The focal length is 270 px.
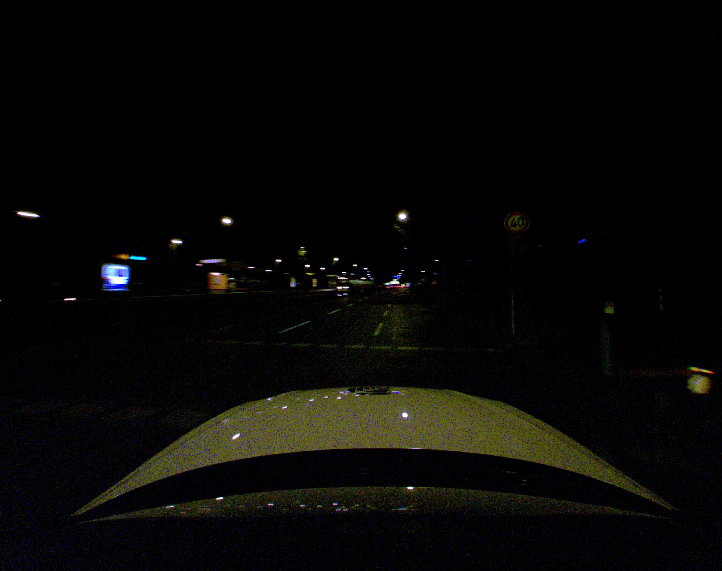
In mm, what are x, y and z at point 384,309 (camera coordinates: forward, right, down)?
(18288, 1265, 1700)

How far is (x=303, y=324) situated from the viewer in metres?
10.9

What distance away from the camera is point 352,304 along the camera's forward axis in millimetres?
22297

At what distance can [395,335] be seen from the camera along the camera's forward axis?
851 cm

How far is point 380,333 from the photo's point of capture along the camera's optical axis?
888 cm

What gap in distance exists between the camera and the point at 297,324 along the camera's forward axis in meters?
10.9

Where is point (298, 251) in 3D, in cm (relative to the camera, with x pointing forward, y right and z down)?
(6624, -1656, -775)

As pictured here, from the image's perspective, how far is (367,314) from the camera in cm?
1461

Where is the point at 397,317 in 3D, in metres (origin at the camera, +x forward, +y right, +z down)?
(13.23, 1.55, 1.65)

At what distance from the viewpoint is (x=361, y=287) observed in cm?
7418

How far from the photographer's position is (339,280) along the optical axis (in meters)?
60.2

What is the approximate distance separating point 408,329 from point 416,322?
1.95 m

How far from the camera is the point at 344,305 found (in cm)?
2109

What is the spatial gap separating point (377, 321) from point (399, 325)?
1313mm
